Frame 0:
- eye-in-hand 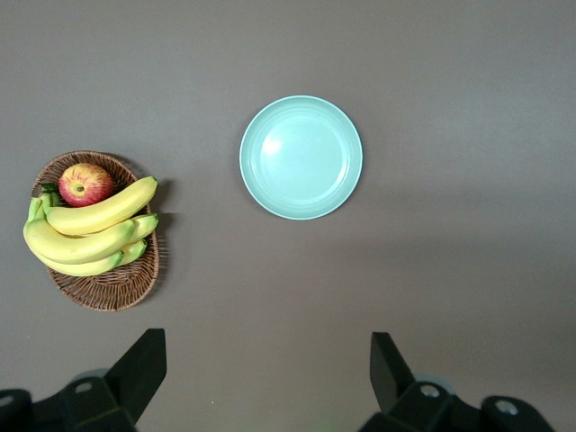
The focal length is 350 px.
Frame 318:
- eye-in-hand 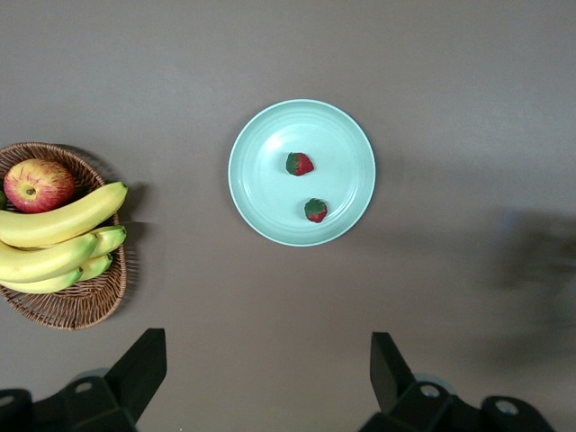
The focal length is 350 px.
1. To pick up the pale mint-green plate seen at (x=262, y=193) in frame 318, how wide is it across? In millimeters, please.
In reality, the pale mint-green plate seen at (x=262, y=193) in frame 318 is 200 millimeters wide.
